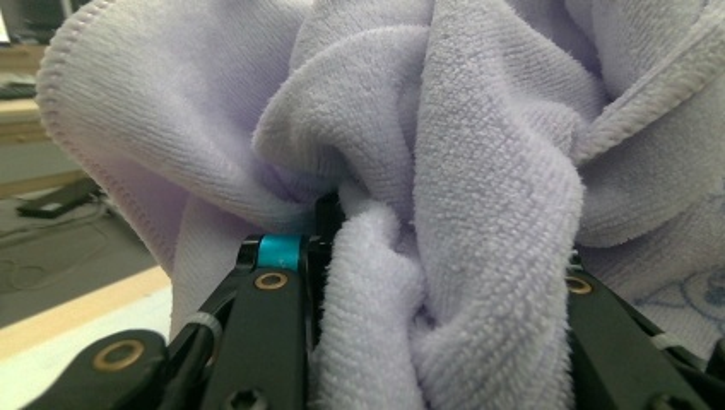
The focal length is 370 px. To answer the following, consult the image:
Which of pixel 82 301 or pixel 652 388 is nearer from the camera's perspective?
pixel 652 388

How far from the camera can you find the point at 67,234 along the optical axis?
1.651 meters

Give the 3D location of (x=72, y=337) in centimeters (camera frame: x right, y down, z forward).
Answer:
(-26.0, 11.9, 33.0)

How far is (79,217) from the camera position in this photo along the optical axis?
5.917ft

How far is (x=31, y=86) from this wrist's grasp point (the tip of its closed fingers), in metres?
1.744

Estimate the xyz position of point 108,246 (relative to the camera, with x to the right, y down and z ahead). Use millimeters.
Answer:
(-1101, 181, 1595)

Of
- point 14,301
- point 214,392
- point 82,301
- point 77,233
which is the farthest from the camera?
point 77,233

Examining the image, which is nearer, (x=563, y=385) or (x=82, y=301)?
(x=563, y=385)

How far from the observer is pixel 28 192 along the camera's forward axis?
1.928 metres

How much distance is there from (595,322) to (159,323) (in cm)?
38.5

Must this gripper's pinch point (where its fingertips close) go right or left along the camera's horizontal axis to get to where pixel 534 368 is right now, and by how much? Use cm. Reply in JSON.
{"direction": "right", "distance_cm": 1.8}

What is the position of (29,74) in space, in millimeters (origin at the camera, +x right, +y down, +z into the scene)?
(-1300, -511, 1440)

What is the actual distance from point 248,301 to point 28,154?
1.957 metres

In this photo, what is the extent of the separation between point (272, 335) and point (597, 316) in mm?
57

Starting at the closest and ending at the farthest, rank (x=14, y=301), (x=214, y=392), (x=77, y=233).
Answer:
(x=214, y=392) < (x=14, y=301) < (x=77, y=233)

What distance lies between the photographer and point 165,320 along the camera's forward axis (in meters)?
0.358

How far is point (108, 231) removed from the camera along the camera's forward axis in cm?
170.6

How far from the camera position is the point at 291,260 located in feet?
0.274

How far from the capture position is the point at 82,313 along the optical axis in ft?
1.199

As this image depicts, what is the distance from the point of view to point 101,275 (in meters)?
1.420

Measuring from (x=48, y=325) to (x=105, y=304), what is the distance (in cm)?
4.6

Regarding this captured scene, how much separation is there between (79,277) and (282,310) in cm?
171.7

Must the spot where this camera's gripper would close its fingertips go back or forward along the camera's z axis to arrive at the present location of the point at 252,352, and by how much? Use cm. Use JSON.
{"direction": "back", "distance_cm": 5.5}

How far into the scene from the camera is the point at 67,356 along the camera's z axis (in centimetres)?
31.1

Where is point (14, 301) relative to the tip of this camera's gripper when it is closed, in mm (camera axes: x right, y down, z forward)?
(-1195, 321, 1142)

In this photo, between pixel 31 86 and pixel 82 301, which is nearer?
pixel 82 301

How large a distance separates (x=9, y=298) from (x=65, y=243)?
1.223 ft
